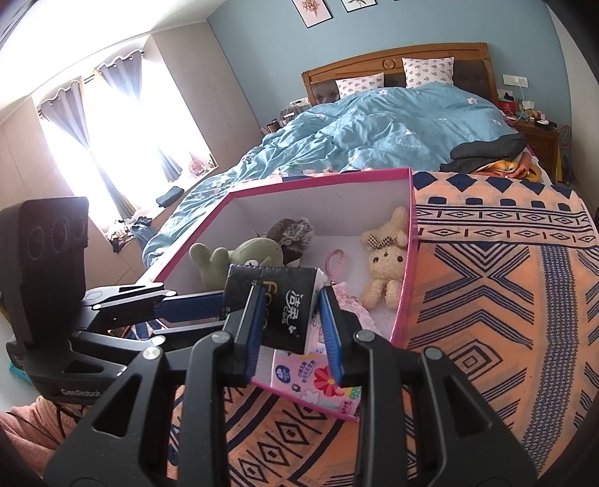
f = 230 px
The actual distance between the point at (389,252) and the point at (306,367) is close to 154mm.
From where the picture was taken, the point at (306,367) is about 146mm away.
Measured from the camera, the farther of the point at (370,422) and the point at (389,252) is the point at (389,252).
From the viewpoint of this photo, the point at (453,271) is 218mm away.
From where the picture was taken, the point at (176,227) is about 1011mm away.
Of the point at (239,151) and the point at (429,239), the shallower in depth is the point at (429,239).
